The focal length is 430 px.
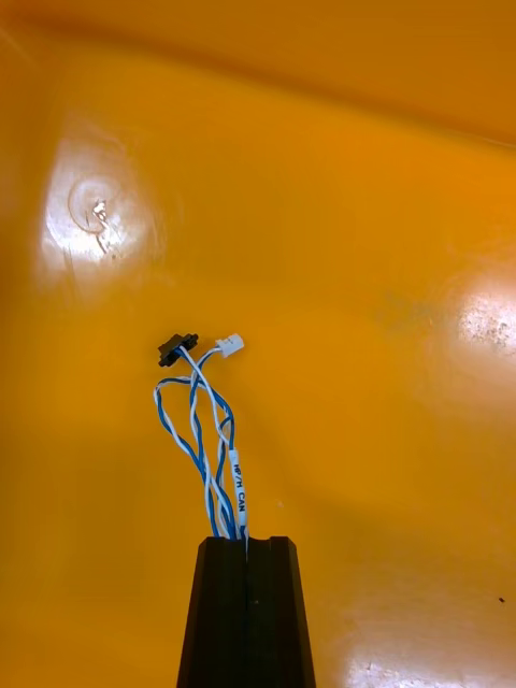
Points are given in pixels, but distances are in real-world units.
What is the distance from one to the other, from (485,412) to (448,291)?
45 millimetres

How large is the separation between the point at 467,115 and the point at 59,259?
14.6 cm

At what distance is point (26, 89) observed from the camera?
14.7cm

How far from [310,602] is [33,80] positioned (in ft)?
0.701

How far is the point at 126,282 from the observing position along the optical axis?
151 mm

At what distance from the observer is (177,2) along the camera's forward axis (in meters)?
0.121

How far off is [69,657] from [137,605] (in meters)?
0.034

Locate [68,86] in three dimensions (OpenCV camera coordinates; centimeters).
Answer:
(-6.3, -9.0, 14.7)

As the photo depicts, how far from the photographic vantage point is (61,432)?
0.511 ft

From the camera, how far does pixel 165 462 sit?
0.155 meters

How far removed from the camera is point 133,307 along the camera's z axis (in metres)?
0.152

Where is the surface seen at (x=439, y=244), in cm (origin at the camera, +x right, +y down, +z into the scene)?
(6.7, -3.5, 14.8)

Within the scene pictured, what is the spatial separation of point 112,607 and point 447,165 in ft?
0.668

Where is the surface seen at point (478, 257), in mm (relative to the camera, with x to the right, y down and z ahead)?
(81, -30, 148)

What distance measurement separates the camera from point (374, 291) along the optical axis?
0.490 ft

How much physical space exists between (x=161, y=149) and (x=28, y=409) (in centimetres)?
10.5

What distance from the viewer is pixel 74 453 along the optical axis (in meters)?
0.156

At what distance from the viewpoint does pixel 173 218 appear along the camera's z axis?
0.149 metres
